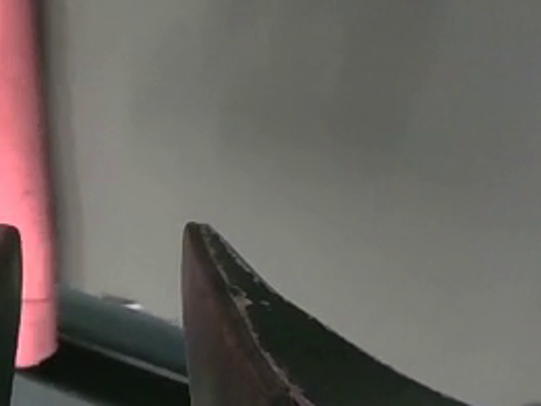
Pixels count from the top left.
[request] quick q: pixel (88, 262) farther from cam than pixel (539, 243)?
A. Yes
B. No
[reply] A. Yes
[request] quick q: pixel (216, 369) farther from cam than pixel (280, 114)?
A. No
B. Yes
[reply] A. No
[request] quick q: pixel (504, 330) farther from cam than pixel (357, 32)?
A. Yes
B. No
[reply] A. Yes
[request] Distance of pixel (428, 328) from the lens?
A. 0.188 m
B. 0.106 m
C. 0.335 m
[reply] A. 0.188 m
